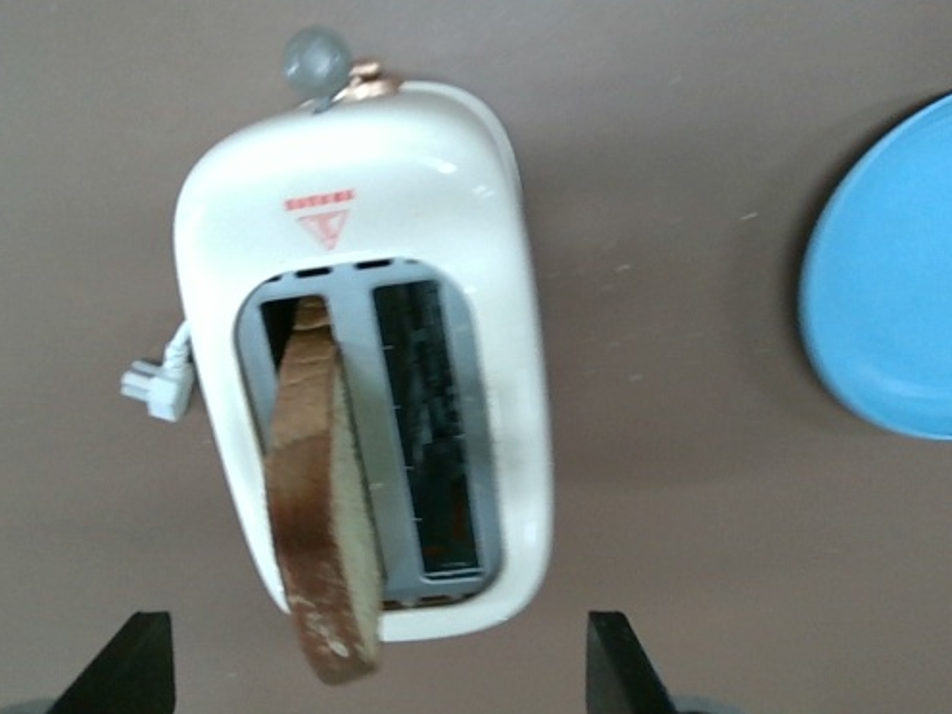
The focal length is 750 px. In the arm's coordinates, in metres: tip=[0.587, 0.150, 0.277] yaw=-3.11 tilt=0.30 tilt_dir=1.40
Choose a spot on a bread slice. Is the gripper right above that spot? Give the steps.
Bread slice: at (321, 524)
Spot straight below the gripper: (422, 377)
Gap right in the image ~ -0.024 m
Gap up in the image ~ -0.010 m
Image right, in the arm's axes = (cos(yaw), sin(yaw)) = (cos(-3.11), sin(-3.11)) = (-1.000, -0.032)
Image up, in the arm's axes = (-sin(yaw), cos(yaw)) = (0.032, -1.000)
Move = gap right * image right + gap up * image up = -0.024 * (-1.000, -0.032) + (-0.010) * (0.032, -1.000) = (0.024, 0.011) m
Goal = tip + move = (0.587, 0.150) + (0.024, 0.011) = (0.611, 0.161) m
Length of the move = sqrt(0.024**2 + 0.011**2) = 0.026 m
Lined up (within 0.02 m)? 0.026 >= 0.02, so no
